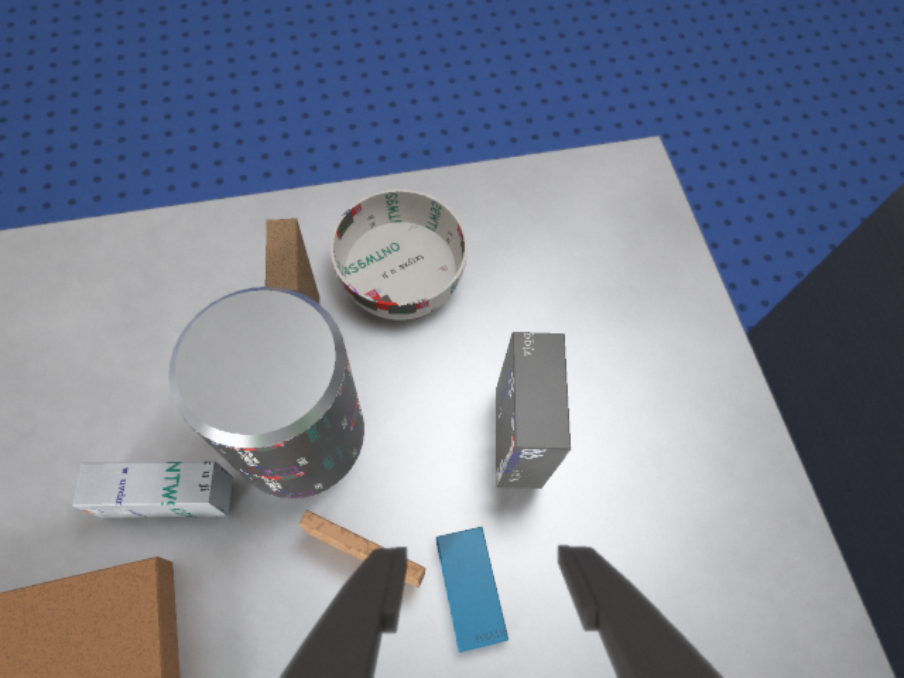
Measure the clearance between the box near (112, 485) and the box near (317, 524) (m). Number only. 0.045
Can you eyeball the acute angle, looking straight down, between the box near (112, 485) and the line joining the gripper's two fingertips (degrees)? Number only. 1
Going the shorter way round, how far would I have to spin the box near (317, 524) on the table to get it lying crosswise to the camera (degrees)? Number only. 25
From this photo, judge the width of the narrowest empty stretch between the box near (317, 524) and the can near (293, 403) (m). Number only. 0.013
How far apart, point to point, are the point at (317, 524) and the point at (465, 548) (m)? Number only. 0.078
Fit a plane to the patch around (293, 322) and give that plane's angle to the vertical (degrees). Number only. 90
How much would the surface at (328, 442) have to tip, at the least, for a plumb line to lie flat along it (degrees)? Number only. 0
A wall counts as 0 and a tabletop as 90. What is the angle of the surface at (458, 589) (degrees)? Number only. 90
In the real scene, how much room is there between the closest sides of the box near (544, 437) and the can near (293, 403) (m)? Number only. 0.075
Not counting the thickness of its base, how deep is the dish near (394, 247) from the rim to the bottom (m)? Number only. 0.027
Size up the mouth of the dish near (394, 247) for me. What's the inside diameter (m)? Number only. 0.079
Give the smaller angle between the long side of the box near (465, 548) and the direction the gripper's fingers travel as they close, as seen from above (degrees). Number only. 78
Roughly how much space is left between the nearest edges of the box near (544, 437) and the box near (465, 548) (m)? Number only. 0.024
